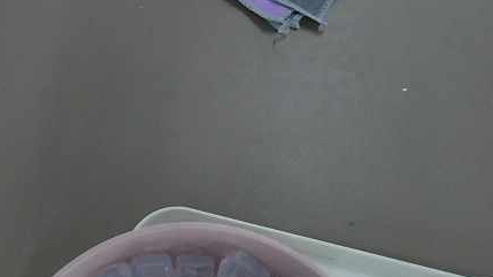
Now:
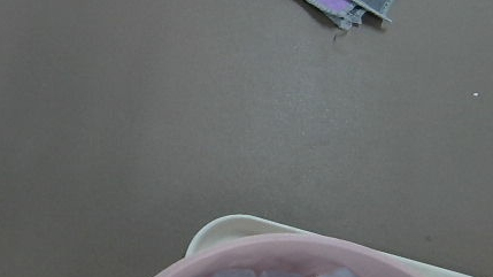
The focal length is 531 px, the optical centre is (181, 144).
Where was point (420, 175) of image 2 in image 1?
[347, 166]
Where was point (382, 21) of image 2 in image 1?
[319, 24]
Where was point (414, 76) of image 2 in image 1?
[346, 75]
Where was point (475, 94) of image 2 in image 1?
[404, 89]
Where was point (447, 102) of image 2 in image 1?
[377, 98]
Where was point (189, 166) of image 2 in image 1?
[135, 163]
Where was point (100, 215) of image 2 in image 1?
[55, 209]
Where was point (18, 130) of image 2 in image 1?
out of view
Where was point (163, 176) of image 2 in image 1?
[112, 173]
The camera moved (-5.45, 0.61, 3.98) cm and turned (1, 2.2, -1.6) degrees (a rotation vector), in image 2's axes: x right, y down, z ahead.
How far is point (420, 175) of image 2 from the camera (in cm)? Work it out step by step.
In image 1: (347, 166)
Lens distortion: small
With the camera's turn undone = (347, 166) rotated by (-1, -2.2, 1.6) degrees = (324, 179)
Parallax in x = 324 - 420 = -96 px
Pixels from centre = 324 - 181 = 143 px
Depth = (focal length · move right - pixels from centre · move ahead) / parallax = (531 · (-5.45) - 143 · 3.98) / (-96) = (-2893.95 - 569.14) / (-96) = -3463.09 / (-96) = 36.1 cm
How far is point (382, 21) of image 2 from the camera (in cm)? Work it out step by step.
In image 1: (319, 24)
Lens distortion: small
With the camera's turn undone = (319, 24) rotated by (-1, -2.2, 1.6) degrees = (300, 38)
Parallax in x = 300 - 382 = -82 px
Pixels from centre = 300 - 181 = 119 px
Depth = (focal length · move right - pixels from centre · move ahead) / parallax = (531 · (-5.45) - 119 · 3.98) / (-82) = (-2893.95 - 473.62) / (-82) = -3367.57 / (-82) = 41.1 cm
